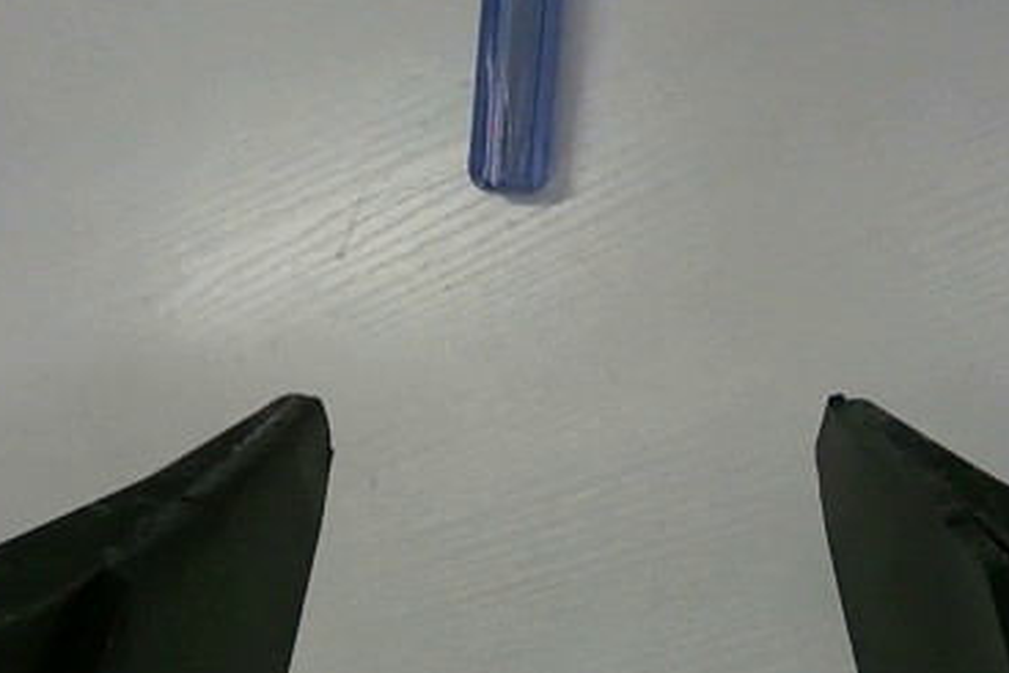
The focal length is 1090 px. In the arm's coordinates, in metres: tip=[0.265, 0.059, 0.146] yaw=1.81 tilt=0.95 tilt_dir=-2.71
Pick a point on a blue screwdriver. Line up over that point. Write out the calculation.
Blue screwdriver: at (523, 59)
Going straight down, the gripper lands at: (724, 386)
Gap right in the image ≈ -0.051 m
Gap up in the image ≈ 0.090 m
Image right, in the arm's axes = (cos(yaw), sin(yaw)) = (cos(1.81), sin(1.81)) = (-0.237, 0.972)
Image up, in the arm's axes = (-sin(yaw), cos(yaw)) = (-0.972, -0.237)
Move = gap right × image right + gap up × image up = -0.051 × (-0.237, 0.972) + 0.090 × (-0.972, -0.237) = (-0.075, -0.071) m
Target = tip + move = (0.265, 0.059) + (-0.075, -0.071) = (0.190, -0.012) m
Length of the move = √((-0.075)² + (-0.071)²) = 0.103 m
Lined up before moving (within 0.02 m)? 0.103 ≥ 0.02, so no
